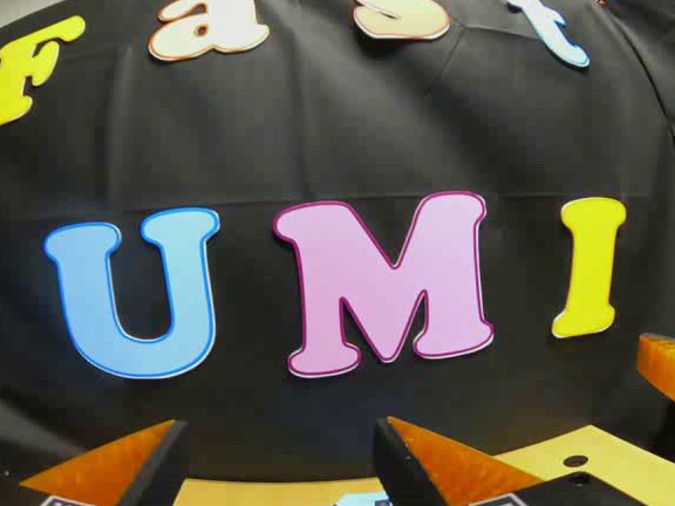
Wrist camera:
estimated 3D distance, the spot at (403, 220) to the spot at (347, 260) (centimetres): 12.2
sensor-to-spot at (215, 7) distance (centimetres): 62.3
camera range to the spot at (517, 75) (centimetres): 61.4
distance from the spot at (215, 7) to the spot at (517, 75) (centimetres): 65.4
